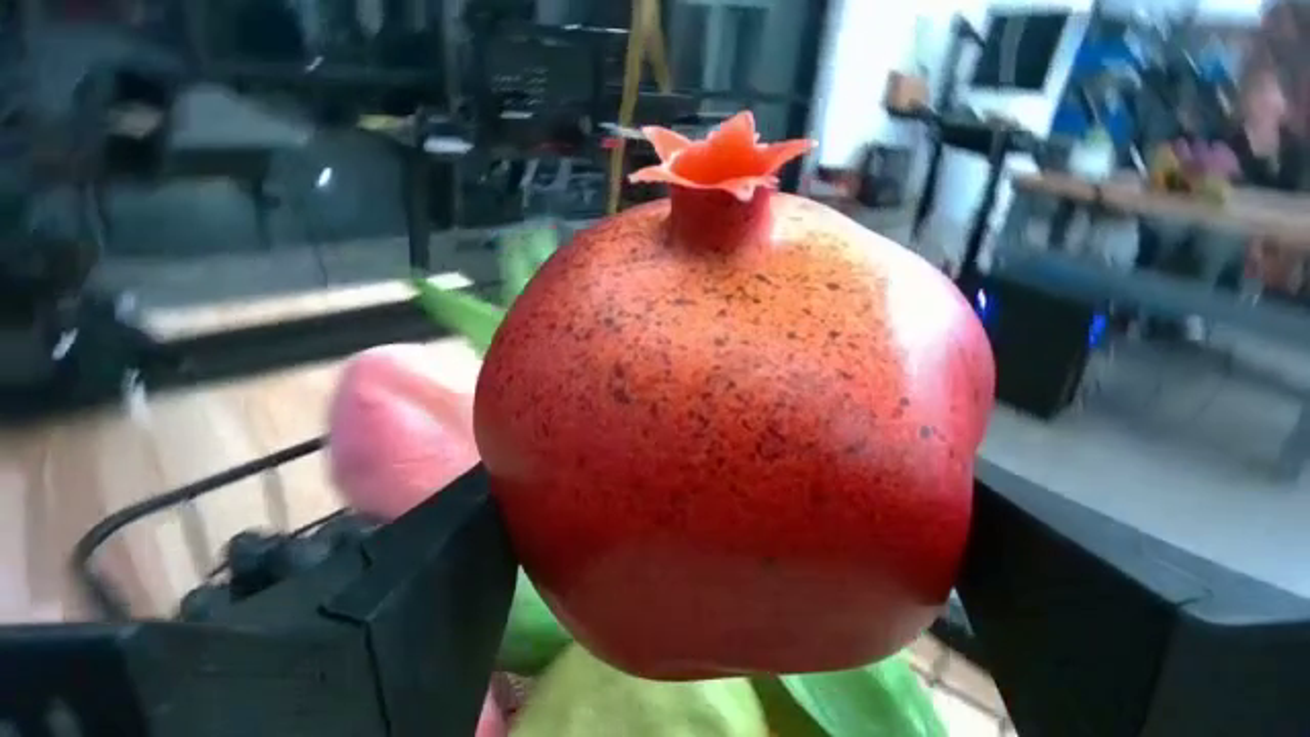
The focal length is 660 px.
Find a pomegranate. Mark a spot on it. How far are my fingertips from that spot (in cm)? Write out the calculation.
Where the fingertips would meet: at (732, 480), depth ≈ 10.9 cm
Pomegranate: at (733, 400), depth ≈ 7.4 cm
Ahead = object depth - fingertip depth = 7.4 - 10.9 = -3.5 cm
Right of the fingertips ≈ -0.3 cm
Down from the fingertips ≈ -1.5 cm
Total distance = √(ahead² + right² + down²) = √((-3.5)² + (-0.3)² + (-1.5)²) = 3.8 cm
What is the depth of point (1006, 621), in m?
0.08
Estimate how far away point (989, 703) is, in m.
0.33
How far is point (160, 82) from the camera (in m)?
0.31
